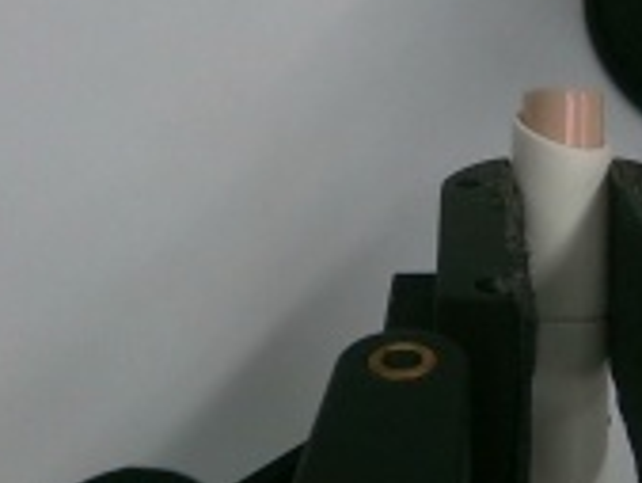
[request] Please tell me the depth of the white pen @ <556, 150> as seen from the camera. Give it in inches. Write numbers in words.
[reply] Four inches.
[request] depth from camera for the spot at pixel <632, 233>
Give it in inches. Write numbers in words.
[reply] Three inches.
[request] how far the spot at pixel <377, 298> from the spot at pixel <632, 233>
Give it in inches. Write numbers in words.
[reply] Four inches.
